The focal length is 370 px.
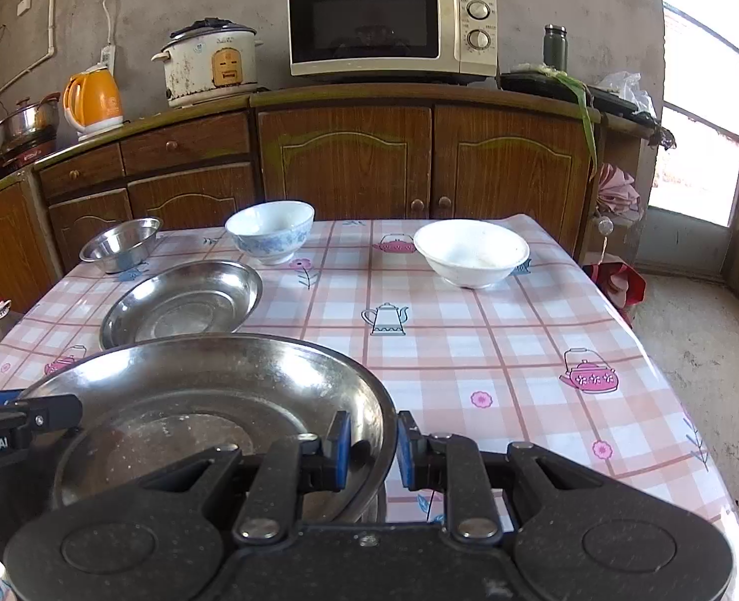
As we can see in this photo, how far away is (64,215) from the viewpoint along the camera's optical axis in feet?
2.717

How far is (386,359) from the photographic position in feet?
1.153

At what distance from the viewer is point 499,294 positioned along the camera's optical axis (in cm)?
45.0

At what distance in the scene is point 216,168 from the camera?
0.779m

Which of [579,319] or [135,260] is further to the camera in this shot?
[135,260]

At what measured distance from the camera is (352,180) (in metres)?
0.774

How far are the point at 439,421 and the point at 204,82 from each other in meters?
0.965

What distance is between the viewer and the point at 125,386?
0.187 m

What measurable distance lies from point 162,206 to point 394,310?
2.381ft

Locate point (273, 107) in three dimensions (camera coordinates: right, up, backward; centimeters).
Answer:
(-20.0, 41.2, -69.8)

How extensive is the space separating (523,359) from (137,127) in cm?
94.2

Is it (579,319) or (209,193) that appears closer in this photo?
(579,319)

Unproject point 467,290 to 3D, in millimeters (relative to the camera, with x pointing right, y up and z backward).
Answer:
(123, 13, -461)

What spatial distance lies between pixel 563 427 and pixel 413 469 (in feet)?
0.776

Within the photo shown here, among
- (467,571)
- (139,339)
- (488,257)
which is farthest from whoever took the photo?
(488,257)

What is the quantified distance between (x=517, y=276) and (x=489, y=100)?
0.416m

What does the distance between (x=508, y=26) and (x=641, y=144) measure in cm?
63.5

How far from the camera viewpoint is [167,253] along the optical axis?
584 millimetres

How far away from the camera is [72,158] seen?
740 millimetres

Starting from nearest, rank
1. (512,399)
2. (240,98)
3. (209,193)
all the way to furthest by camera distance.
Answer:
(512,399), (240,98), (209,193)

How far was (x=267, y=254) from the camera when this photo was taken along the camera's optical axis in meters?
0.487

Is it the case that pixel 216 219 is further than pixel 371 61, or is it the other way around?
pixel 216 219

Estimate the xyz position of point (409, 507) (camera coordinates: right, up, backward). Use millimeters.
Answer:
(27, -137, -220)
